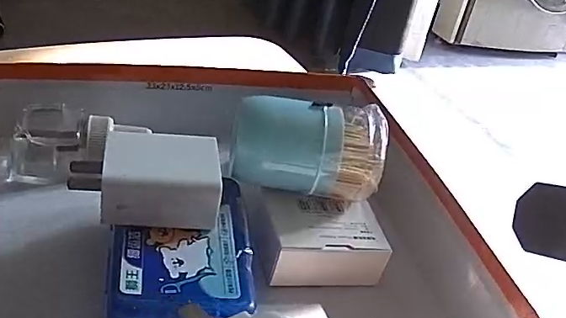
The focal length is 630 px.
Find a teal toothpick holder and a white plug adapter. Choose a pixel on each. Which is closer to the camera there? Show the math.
Teal toothpick holder: pixel (306, 143), depth ≈ 28.5 cm
White plug adapter: pixel (159, 178), depth ≈ 25.1 cm
Depths: 25.1 < 28.5
Closer: white plug adapter
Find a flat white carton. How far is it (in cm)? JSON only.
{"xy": [328, 242], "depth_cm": 29.0}
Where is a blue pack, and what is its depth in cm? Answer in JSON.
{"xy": [184, 280], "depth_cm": 24.5}
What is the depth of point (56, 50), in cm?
44.8
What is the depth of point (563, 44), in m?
1.891
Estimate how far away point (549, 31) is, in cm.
180.4
